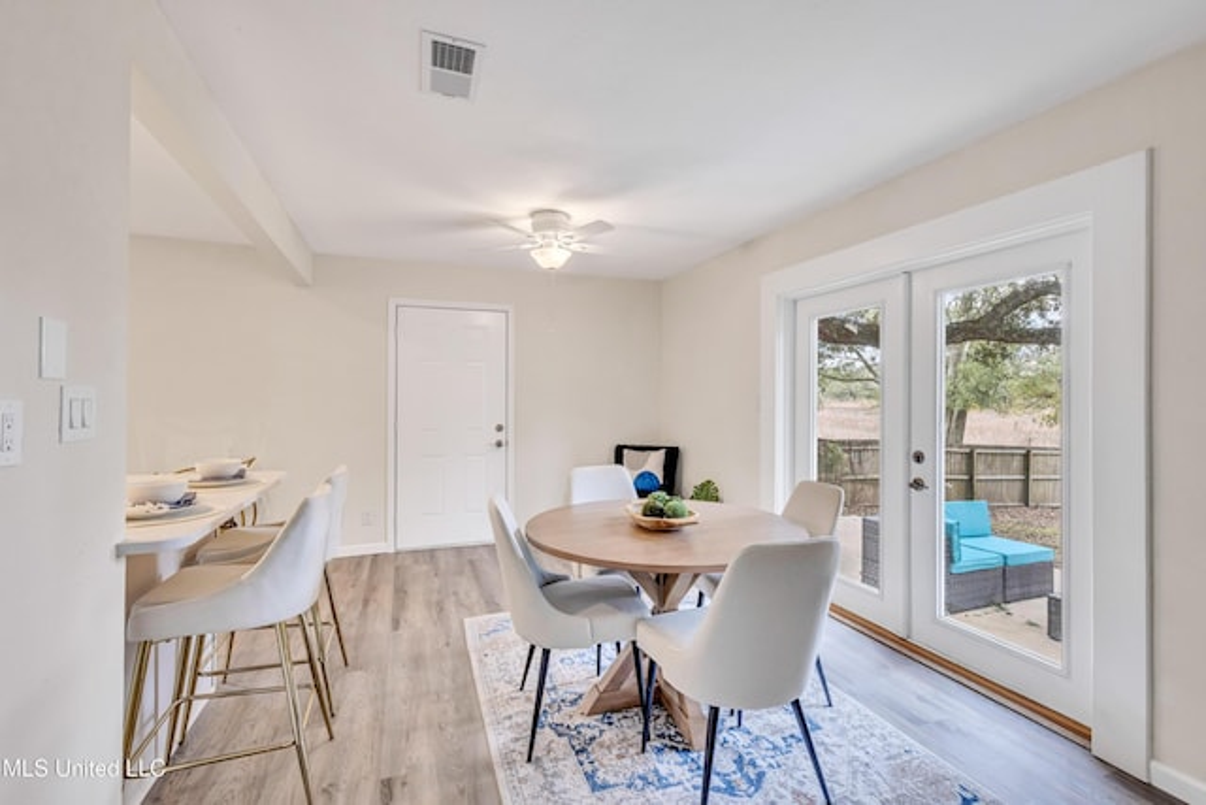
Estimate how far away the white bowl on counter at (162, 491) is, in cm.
175.2
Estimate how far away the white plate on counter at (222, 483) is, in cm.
232.4
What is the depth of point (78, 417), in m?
1.20
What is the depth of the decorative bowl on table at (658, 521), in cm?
211.5
